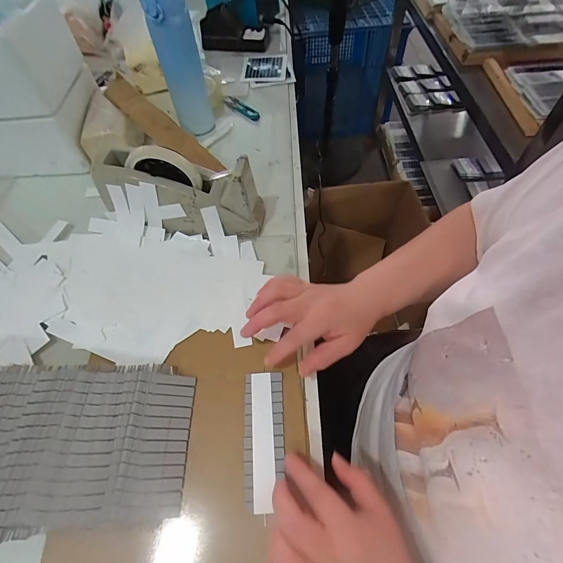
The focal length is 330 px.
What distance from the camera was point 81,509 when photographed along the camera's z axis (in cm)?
28.2

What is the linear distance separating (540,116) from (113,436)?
0.936 meters

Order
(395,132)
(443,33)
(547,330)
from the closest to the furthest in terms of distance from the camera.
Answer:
(547,330)
(443,33)
(395,132)

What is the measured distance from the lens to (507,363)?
0.234m

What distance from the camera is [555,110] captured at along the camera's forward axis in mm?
550

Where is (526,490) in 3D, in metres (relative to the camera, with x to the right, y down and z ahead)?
(0.151, 0.129, 0.202)

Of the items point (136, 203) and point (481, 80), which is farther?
point (481, 80)

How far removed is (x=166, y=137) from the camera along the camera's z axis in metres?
0.534

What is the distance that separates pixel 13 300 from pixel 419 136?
125.7cm

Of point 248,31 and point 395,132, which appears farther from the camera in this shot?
point 395,132

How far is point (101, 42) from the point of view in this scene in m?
0.745

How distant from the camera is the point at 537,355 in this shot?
220mm

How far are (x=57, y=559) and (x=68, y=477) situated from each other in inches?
2.48

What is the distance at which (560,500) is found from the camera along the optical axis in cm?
18.6

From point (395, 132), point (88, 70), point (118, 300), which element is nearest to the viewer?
point (118, 300)

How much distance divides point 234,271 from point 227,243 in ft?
0.145

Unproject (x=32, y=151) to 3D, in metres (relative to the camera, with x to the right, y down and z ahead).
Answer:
(-0.404, -0.211, 0.532)

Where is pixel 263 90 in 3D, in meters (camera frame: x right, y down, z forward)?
(-0.036, -0.397, 0.682)

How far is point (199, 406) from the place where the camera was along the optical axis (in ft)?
1.144

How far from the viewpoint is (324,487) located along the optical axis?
0.907 feet

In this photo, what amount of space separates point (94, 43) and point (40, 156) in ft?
1.285

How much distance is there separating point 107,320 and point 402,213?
85.8 centimetres

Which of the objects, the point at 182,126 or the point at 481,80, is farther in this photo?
the point at 481,80
